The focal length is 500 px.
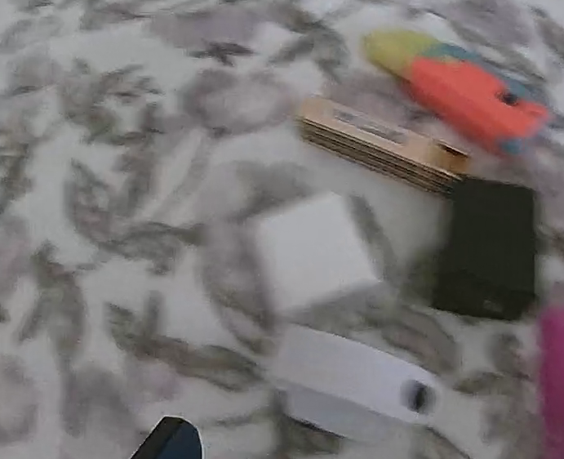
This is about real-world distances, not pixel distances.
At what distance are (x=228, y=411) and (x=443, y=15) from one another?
248mm

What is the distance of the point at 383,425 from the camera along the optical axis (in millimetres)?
164

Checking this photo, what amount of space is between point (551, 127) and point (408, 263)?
0.11m

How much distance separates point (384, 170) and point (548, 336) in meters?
0.10

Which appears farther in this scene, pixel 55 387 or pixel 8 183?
pixel 8 183

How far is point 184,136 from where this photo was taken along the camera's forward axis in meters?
0.26

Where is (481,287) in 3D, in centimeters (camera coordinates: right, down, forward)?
(7.2, 2.1, 17.1)

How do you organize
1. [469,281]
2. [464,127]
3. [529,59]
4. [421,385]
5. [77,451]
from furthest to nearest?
[529,59]
[464,127]
[77,451]
[469,281]
[421,385]

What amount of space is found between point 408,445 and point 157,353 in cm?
11.0

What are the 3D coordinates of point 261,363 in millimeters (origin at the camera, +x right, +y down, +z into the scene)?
(-9, 53, 197)

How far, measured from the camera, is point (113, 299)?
0.724 feet

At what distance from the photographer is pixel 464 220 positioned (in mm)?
184

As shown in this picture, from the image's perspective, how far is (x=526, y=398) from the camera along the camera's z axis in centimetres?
17.3

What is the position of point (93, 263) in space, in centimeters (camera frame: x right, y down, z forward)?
(-9.2, 1.4, 23.1)

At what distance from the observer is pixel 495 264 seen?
0.17 m

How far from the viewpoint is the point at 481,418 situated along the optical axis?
0.17m

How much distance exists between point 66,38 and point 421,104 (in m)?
0.24

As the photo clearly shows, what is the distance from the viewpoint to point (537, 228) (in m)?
0.18

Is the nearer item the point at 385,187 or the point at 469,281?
the point at 469,281

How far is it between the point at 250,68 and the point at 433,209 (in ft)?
0.43

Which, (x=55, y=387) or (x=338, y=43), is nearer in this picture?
(x=55, y=387)

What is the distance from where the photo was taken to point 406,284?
203mm

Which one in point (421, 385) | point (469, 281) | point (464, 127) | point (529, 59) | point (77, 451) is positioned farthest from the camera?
point (529, 59)
